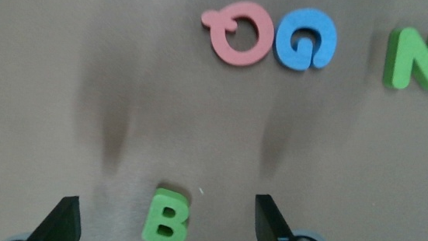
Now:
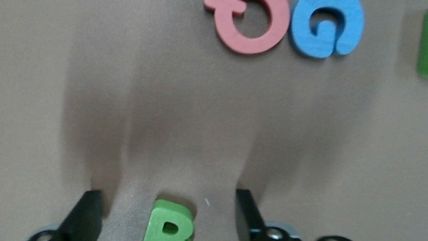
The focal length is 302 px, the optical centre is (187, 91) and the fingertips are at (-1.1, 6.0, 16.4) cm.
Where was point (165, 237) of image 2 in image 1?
[164, 220]
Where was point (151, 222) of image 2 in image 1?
[152, 207]
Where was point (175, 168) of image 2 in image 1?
[174, 161]
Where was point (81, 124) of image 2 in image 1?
[91, 121]
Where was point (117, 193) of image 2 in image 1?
[123, 182]
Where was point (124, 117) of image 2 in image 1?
[130, 116]
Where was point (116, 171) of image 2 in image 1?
[122, 162]
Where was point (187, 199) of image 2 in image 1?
[184, 188]
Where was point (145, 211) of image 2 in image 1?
[148, 197]
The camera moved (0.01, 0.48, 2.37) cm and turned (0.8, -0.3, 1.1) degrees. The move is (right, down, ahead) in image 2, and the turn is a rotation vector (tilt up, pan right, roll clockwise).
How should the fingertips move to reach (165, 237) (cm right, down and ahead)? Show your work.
In image 1: (164, 220)
Lens distortion: small
With the camera's turn undone = (164, 220) rotated by (-0.8, 0.3, -1.1) degrees = (168, 225)
Shift in y = 225 - 237 = -12 px
Pixels from centre = 225 - 91 = 134 px
Depth = (focal length * move down - pixels from centre * move ahead) / shift = (302 * 0.48 - 134 * 2.37) / (-12) = (144.96 - 317.58) / (-12) = -172.62 / (-12) = 14.4 cm
Right of the camera = (x - centre x) * depth / focal length = (165 - 187) * 14.4 / 302 = -1.0 cm
Down from the camera = (y - centre y) * depth / focal length = (237 - 91) * 14.4 / 302 = 7.0 cm
From the fingertips = (right, down, depth) - fingertips = (-1.0, 7.0, 14.4) - (-1.1, 6.0, 16.4) = (0.1, 1.0, -2.0) cm
Would closing now pinch that exact spot? yes
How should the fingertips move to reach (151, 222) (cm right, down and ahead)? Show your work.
In image 1: (152, 207)
Lens distortion: small
With the camera's turn undone = (152, 207) rotated by (-0.8, 0.3, -1.1) degrees = (156, 212)
Shift in y = 212 - 222 = -10 px
Pixels from centre = 212 - 91 = 121 px
Depth = (focal length * move down - pixels from centre * move ahead) / shift = (302 * 0.48 - 121 * 2.37) / (-10) = (144.96 - 286.77) / (-10) = -141.81 / (-10) = 14.2 cm
Right of the camera = (x - centre x) * depth / focal length = (151 - 187) * 14.2 / 302 = -1.7 cm
Down from the camera = (y - centre y) * depth / focal length = (222 - 91) * 14.2 / 302 = 6.2 cm
From the fingertips = (right, down, depth) - fingertips = (-1.7, 6.2, 14.2) - (-1.1, 6.0, 16.4) = (-0.6, 0.2, -2.2) cm
Would closing now pinch that exact spot? yes
